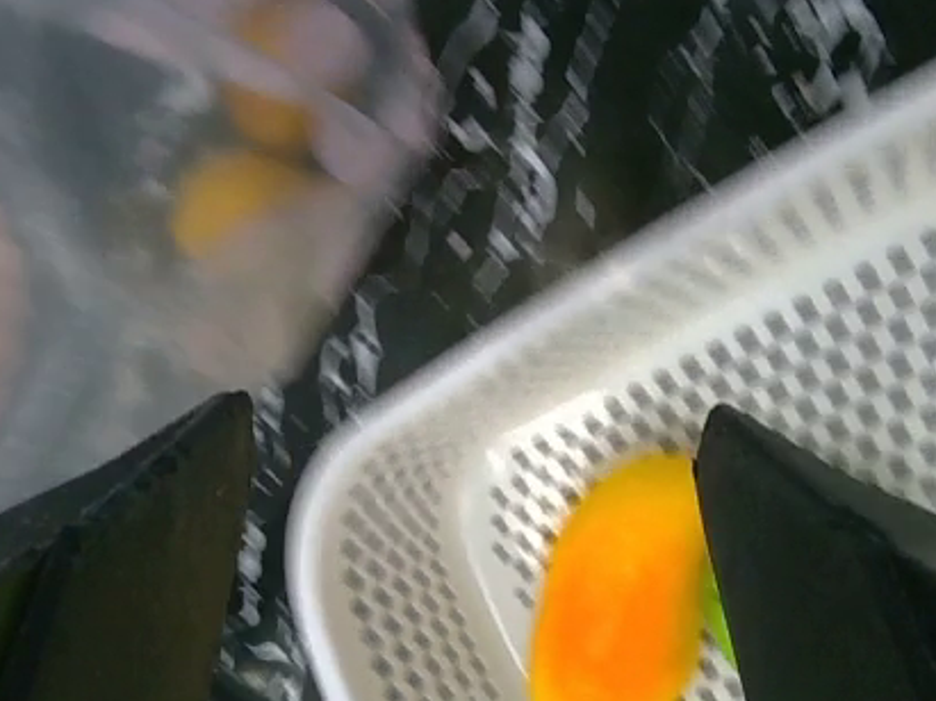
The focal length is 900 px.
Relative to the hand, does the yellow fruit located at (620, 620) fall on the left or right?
Right, that's it.
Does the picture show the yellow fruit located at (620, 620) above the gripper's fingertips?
No.
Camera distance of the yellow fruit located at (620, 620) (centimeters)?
The camera is 31.0 cm from the yellow fruit located at (620, 620).
